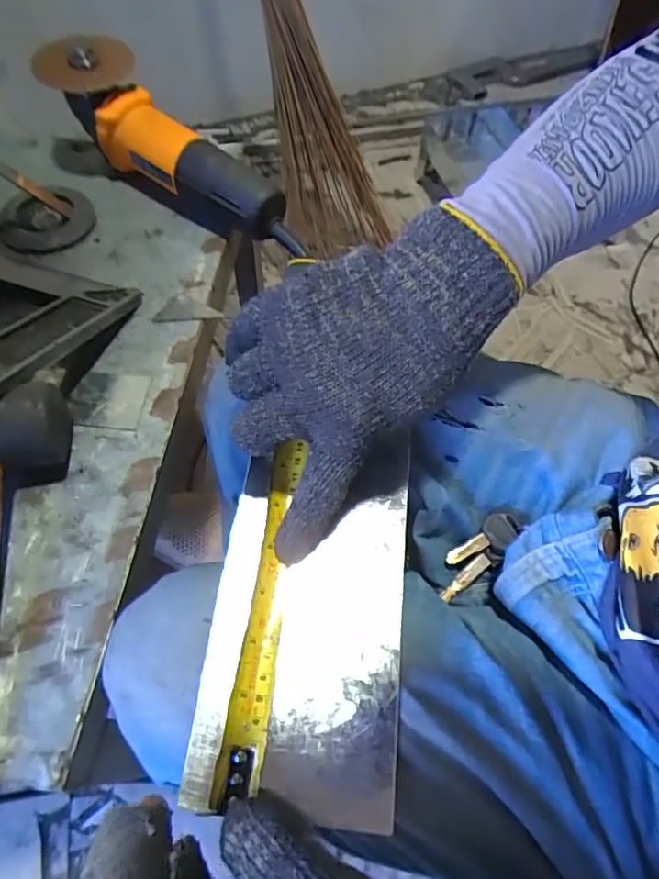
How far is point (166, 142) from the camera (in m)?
0.479
